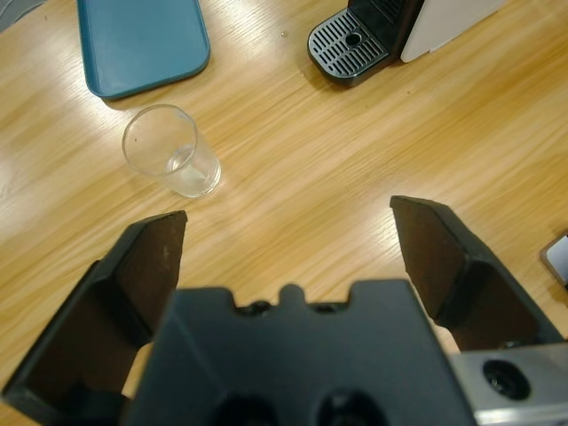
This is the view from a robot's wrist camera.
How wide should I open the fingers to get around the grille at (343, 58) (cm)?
Best guess: 7.3 cm.
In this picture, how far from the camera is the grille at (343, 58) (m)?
Around 0.313 m.
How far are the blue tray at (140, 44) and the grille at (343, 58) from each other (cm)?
About 27.6 cm, straight-line.
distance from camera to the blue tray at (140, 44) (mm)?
I'd say 356 mm.
